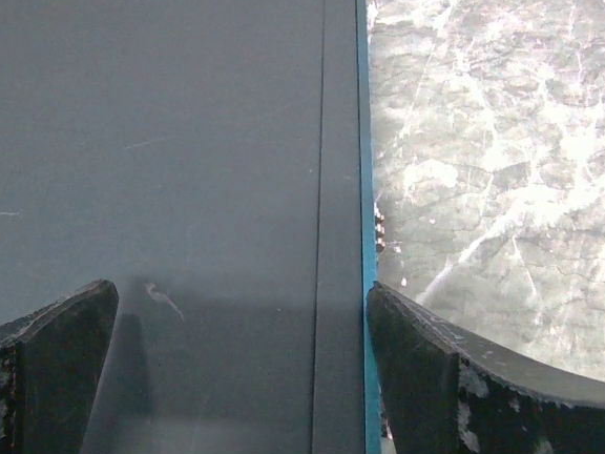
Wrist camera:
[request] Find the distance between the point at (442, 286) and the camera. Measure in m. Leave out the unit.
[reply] 0.205
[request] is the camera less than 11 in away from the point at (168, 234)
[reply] Yes.
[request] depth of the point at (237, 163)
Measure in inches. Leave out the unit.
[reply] 7.3
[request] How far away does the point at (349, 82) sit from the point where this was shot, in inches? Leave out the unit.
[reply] 8.1
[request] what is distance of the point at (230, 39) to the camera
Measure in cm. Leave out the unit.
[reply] 22.0
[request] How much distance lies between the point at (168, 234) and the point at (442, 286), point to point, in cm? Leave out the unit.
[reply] 12.0
